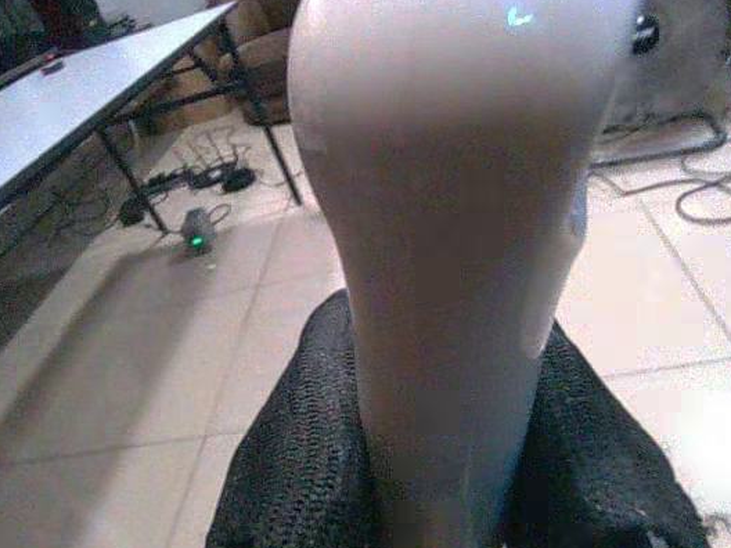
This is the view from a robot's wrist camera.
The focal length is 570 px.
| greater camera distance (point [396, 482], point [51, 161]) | Point [51, 161]. |
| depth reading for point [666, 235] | 48.1 inches. |
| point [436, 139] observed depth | 2.1 inches. |
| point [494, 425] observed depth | 2.3 inches. |
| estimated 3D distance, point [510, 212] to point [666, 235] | 52.4 inches. |
